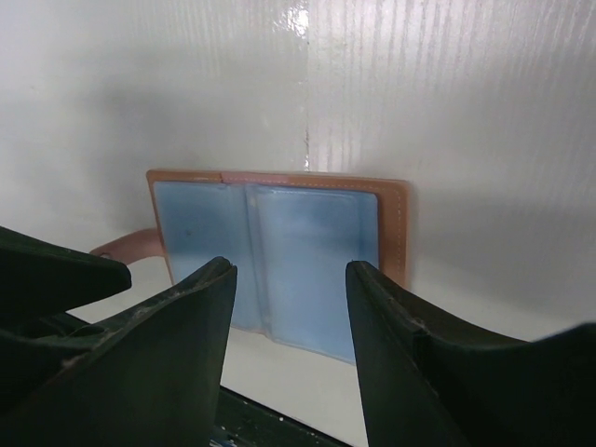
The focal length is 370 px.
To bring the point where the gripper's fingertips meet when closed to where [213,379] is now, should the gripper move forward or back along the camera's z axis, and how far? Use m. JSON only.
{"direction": "back", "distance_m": 0.036}

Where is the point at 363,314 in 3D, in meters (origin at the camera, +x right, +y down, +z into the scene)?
(0.021, 0.029, 0.115)

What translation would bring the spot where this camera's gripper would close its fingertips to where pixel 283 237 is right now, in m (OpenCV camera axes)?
(-0.004, -0.010, 0.043)

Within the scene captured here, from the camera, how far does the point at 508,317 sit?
157 mm

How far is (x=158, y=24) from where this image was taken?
189mm

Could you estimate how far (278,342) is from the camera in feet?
0.747

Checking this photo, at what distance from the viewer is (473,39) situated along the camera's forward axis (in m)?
0.129

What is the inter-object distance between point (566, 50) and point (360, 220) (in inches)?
3.75

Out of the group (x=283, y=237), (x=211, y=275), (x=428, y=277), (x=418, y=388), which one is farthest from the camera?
(x=283, y=237)

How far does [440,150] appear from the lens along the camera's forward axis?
0.147 m

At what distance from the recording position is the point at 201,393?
99 mm

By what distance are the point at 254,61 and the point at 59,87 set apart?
0.518ft

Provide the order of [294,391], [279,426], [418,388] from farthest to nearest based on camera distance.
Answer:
[279,426] > [294,391] > [418,388]

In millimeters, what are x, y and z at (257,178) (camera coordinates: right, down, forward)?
(-20, -22, 191)

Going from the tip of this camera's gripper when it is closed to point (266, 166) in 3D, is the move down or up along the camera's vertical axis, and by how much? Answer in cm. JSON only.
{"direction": "up", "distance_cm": 4.7}

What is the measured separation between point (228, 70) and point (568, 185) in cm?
15.4

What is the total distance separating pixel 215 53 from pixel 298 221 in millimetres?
93

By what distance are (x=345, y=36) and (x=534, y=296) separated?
0.434 ft

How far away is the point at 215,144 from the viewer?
0.652 ft

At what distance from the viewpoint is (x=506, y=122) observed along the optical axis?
0.133 meters

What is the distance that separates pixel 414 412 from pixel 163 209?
19.9 centimetres

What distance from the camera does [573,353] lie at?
3.4cm

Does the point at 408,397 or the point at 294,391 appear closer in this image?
the point at 408,397

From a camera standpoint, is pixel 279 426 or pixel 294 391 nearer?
pixel 294 391

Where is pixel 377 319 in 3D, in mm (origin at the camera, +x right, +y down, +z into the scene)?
(22, 26, 96)

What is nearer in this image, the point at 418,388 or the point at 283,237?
the point at 418,388

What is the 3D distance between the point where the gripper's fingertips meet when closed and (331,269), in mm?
41
